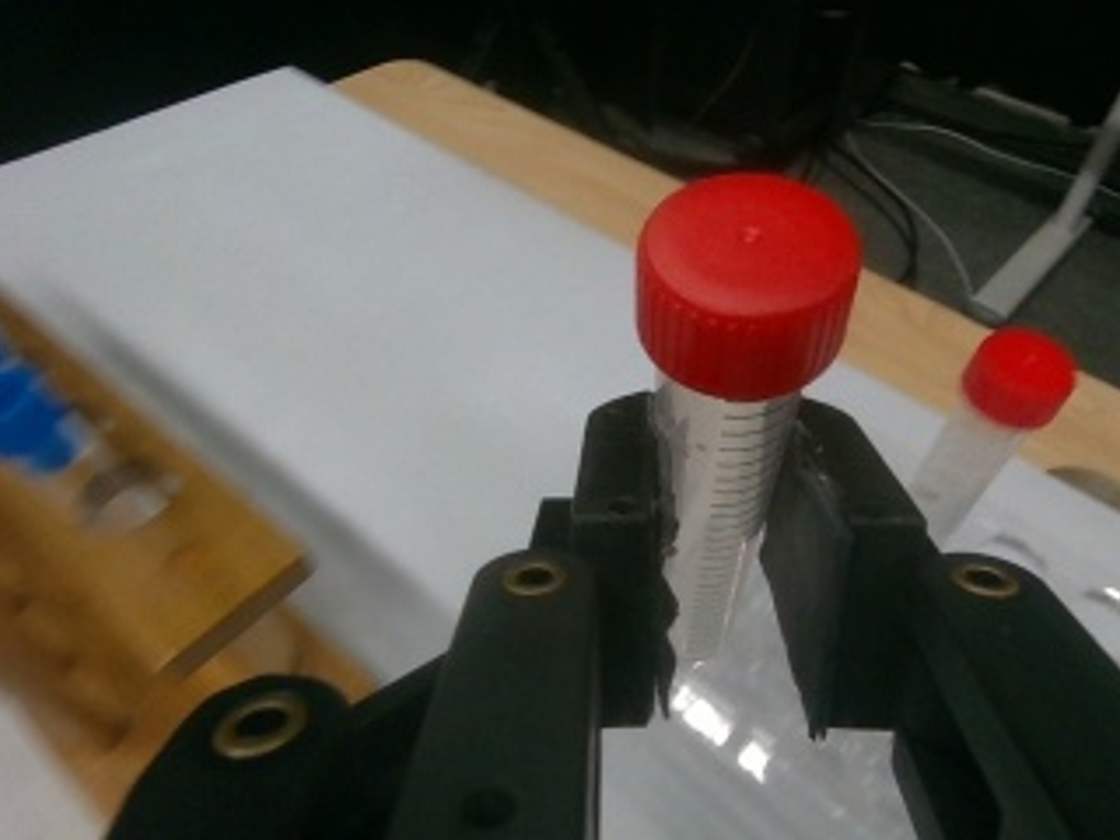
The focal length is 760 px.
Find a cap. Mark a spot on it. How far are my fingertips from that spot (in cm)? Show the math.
Where the fingertips would meet: at (699, 463), depth ≈ 11.2 cm
Cap: at (1020, 376), depth ≈ 15.8 cm
Ahead = object depth - fingertip depth = 15.8 - 11.2 = 4.6 cm
Right of the fingertips ≈ 7.1 cm
Down from the fingertips ≈ -1.5 cm
Straight-line distance = √(ahead² + right² + down²) = √(4.6² + 7.1² + (-1.5)²) = 8.6 cm
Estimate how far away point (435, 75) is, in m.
0.56
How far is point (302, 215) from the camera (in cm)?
40.3
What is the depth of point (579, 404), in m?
0.32
